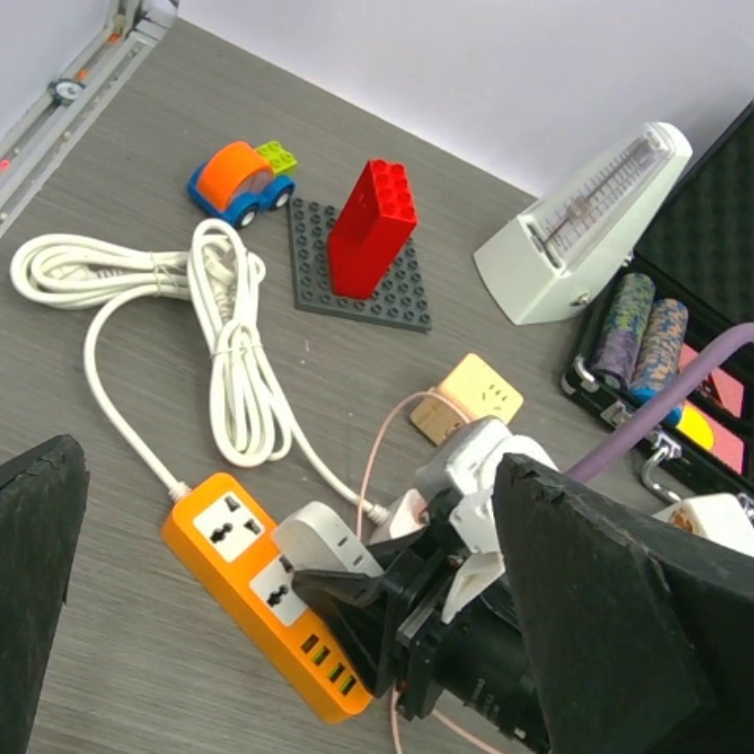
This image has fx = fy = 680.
**From the plug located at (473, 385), is the orange power strip down or up in the frame?**
down

**is the plug to the right of the robot's gripper? Reply YES or NO.**
YES

**is the orange power strip to the right of the robot's gripper? Reply YES or NO.**
NO

